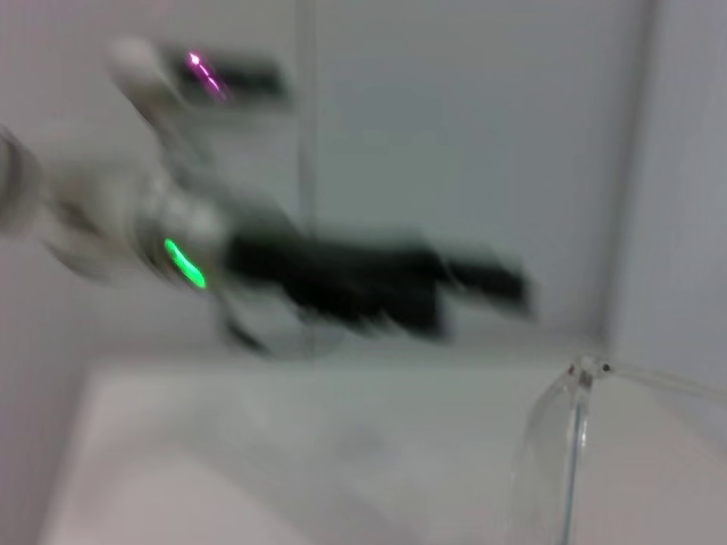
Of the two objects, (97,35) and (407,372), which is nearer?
(97,35)

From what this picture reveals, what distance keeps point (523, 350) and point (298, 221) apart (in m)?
0.372

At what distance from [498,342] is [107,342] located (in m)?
0.488

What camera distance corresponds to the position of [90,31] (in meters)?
0.649

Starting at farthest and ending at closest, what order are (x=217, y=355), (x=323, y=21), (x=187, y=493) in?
(x=217, y=355) → (x=323, y=21) → (x=187, y=493)

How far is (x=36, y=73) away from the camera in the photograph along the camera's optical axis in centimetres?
65.7

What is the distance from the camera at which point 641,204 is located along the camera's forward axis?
0.822 metres

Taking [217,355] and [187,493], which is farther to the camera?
[217,355]

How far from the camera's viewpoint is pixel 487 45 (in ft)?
2.467

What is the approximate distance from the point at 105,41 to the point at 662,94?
22.98 inches

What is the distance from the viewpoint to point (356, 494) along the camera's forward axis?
0.604 m

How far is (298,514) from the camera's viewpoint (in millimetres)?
570

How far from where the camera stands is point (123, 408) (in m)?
0.704

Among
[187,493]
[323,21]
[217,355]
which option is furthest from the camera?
[217,355]

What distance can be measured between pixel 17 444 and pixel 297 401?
12.88 inches

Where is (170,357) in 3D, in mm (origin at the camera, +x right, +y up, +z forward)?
(-233, -96, 804)

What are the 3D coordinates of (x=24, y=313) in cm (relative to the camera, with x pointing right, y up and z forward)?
(-37.1, -4.2, 74.3)

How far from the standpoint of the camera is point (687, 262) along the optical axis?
2.476 feet

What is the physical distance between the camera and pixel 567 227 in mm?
858

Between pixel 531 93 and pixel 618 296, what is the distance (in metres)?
0.290

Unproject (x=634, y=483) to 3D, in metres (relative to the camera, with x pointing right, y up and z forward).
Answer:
(0.251, -0.199, 0.663)

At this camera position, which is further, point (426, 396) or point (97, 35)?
point (426, 396)

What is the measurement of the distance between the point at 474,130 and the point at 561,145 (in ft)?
0.380
